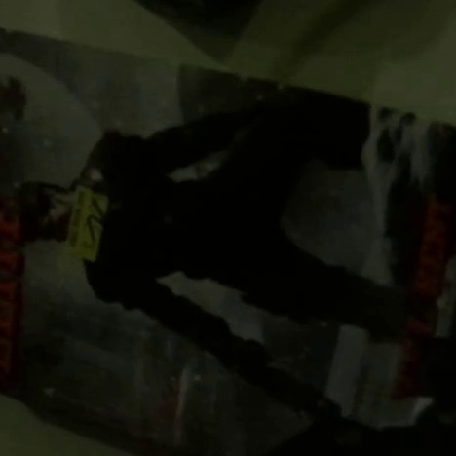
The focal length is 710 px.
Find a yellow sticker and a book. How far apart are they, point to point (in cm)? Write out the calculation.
Yellow sticker: pixel (92, 201), depth ≈ 18.4 cm
Book: pixel (192, 235), depth ≈ 17.8 cm
Gap across the image ≈ 2.9 cm
Depth gap = 18.4 - 17.8 = 0.6 cm
Total distance = sqrt(gap across the image^2 + depth gap^2) = sqrt(2.9^2 + 0.6^2) = 3.0 cm
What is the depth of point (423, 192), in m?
0.159
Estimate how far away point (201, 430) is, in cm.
18.9
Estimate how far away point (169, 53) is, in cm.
20.9
